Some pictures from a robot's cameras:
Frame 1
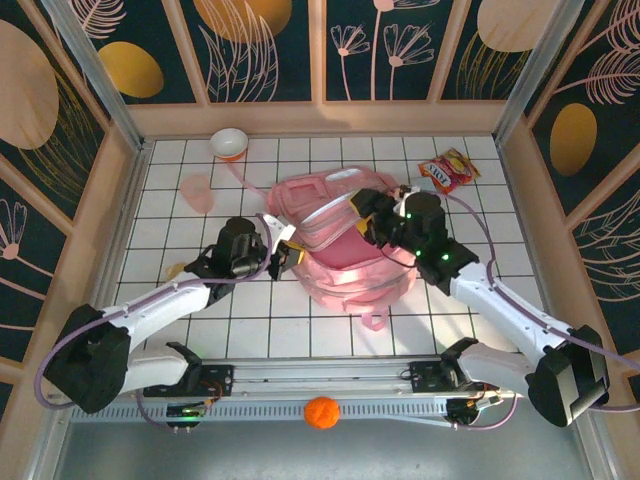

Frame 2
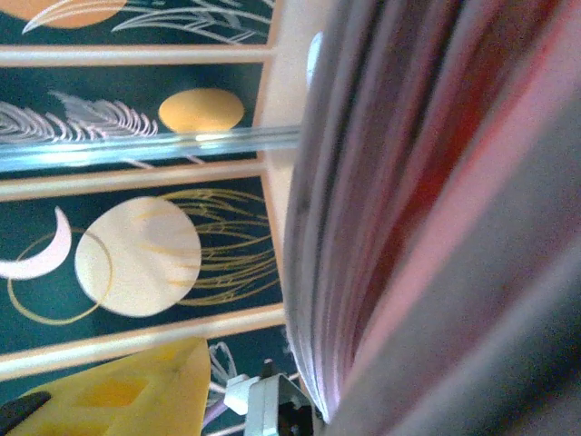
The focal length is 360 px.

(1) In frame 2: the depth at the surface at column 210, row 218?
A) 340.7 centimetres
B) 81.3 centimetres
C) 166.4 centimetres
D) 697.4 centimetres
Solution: B
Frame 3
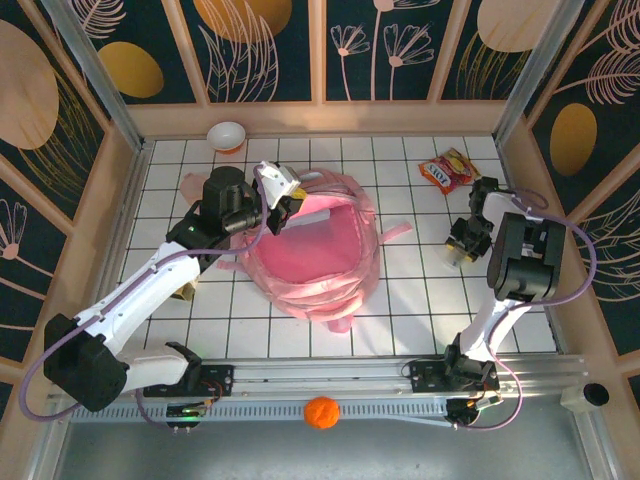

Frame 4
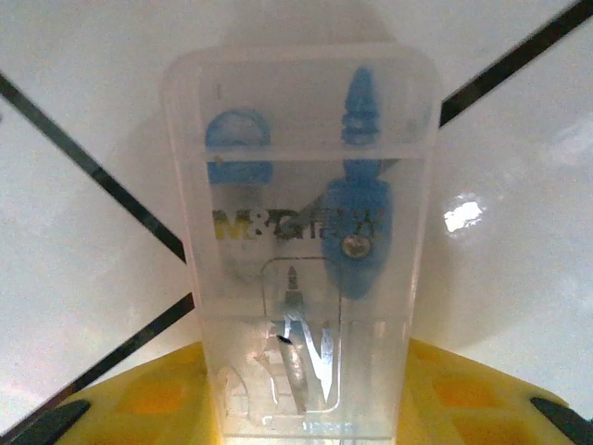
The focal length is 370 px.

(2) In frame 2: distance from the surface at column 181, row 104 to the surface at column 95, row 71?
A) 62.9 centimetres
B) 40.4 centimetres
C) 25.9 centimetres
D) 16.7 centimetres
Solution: D
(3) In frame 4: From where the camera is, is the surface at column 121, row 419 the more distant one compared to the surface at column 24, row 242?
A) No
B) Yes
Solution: A
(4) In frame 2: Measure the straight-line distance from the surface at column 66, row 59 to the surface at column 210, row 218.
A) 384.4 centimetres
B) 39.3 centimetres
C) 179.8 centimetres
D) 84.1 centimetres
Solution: B
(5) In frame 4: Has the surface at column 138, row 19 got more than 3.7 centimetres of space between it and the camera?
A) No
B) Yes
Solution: B
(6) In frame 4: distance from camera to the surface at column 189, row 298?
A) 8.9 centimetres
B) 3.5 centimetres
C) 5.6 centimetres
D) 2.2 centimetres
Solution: A
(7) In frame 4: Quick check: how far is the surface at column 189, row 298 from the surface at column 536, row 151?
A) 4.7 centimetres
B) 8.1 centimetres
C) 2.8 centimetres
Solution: B
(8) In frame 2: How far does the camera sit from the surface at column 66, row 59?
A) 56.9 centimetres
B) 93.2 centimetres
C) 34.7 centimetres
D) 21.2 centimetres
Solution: A
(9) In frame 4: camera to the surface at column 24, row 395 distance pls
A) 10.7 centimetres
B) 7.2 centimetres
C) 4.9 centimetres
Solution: A
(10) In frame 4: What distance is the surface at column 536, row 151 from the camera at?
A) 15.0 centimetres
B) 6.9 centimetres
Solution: B
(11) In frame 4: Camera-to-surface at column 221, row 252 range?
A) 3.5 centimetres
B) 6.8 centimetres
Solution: B
